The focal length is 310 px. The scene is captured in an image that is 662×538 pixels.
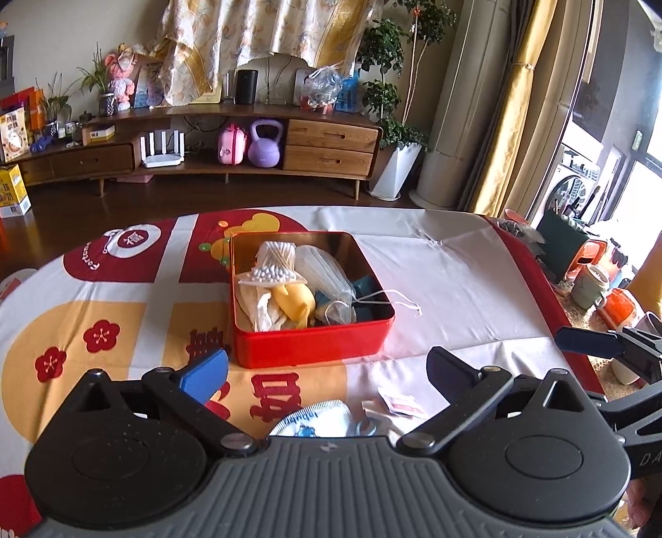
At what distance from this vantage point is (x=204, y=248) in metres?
0.471

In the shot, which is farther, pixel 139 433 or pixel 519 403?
pixel 519 403

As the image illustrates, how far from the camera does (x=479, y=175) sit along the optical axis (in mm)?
1593

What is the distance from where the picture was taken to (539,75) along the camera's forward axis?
1.151 meters

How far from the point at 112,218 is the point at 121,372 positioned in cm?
139.8

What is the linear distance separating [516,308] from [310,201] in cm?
137.4

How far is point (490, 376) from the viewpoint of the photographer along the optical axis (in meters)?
0.083

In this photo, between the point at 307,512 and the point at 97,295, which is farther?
the point at 97,295

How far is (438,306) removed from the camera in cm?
46.1

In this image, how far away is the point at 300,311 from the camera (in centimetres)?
35.6

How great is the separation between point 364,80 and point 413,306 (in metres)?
1.661

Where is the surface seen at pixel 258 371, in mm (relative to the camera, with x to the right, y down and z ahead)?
(-74, 104, 321)

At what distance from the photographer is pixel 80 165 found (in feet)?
4.044

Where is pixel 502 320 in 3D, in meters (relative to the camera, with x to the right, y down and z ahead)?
(0.295, 0.075, 0.459)

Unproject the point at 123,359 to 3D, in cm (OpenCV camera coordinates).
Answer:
(-23.5, 9.7, 29.3)

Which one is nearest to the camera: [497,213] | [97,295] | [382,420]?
[382,420]

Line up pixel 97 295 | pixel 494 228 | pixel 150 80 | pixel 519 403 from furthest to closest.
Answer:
pixel 150 80
pixel 494 228
pixel 97 295
pixel 519 403

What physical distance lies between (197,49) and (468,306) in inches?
68.18

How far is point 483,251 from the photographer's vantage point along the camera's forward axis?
0.569 meters

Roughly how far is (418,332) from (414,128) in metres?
1.630

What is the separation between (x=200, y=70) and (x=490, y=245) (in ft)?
5.404

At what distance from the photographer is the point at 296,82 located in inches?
61.76

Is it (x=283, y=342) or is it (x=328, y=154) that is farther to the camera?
(x=328, y=154)
